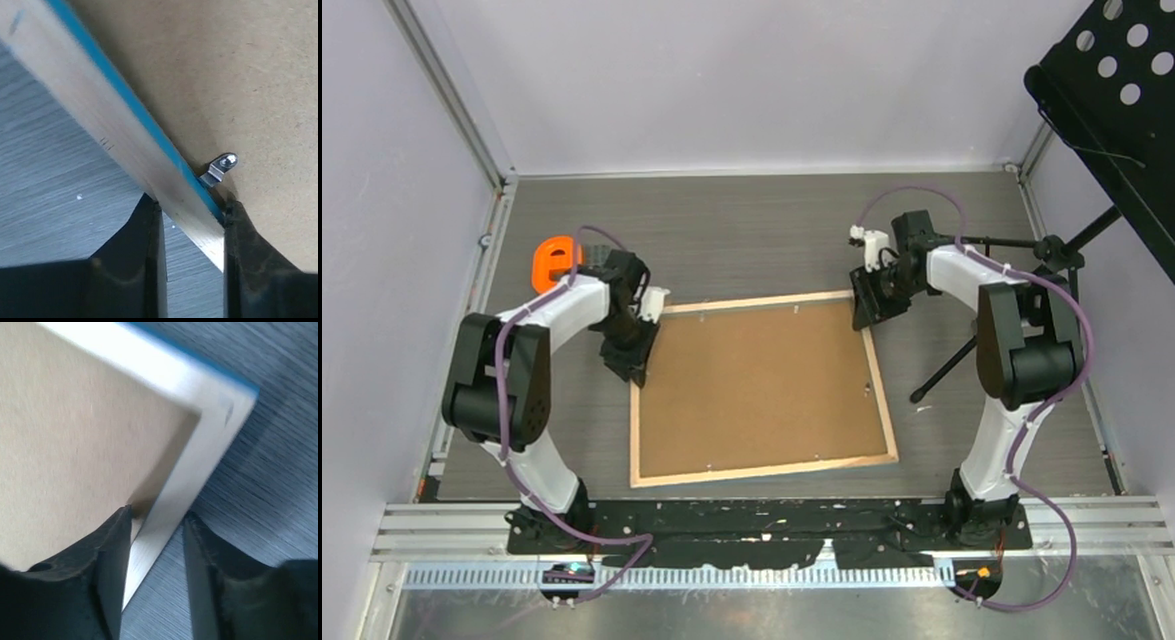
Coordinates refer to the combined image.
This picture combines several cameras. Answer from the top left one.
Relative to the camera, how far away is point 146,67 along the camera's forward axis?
0.379 feet

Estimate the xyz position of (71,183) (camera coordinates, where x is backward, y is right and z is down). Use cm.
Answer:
(-15.2, -3.4, 1.0)

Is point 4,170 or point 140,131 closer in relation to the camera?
point 140,131

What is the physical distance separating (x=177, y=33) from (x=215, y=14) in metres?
0.012

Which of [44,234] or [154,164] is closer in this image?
[154,164]

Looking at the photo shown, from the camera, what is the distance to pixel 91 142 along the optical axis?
13.7 centimetres

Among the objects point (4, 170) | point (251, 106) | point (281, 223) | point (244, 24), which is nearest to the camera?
point (244, 24)

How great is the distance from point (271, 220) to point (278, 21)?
0.099 metres

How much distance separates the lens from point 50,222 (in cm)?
17.0

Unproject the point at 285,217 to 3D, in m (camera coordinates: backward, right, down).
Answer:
(-0.171, 0.060, 0.028)

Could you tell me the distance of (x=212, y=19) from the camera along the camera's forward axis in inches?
4.10

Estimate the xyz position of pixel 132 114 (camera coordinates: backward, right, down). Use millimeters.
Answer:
(-118, -8, -14)

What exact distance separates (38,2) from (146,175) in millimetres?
64

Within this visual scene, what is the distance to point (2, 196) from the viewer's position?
15.6 centimetres

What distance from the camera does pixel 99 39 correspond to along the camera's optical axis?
10.9 centimetres

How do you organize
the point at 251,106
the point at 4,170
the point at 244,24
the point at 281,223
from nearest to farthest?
the point at 244,24
the point at 251,106
the point at 4,170
the point at 281,223

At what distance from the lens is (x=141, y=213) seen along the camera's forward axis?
124 mm

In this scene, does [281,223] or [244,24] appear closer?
[244,24]

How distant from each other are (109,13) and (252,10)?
39 millimetres

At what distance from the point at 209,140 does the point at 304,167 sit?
0.143ft

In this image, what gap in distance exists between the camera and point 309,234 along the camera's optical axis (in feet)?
0.597

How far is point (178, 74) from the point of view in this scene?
0.384 feet

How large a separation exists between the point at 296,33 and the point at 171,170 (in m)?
0.061
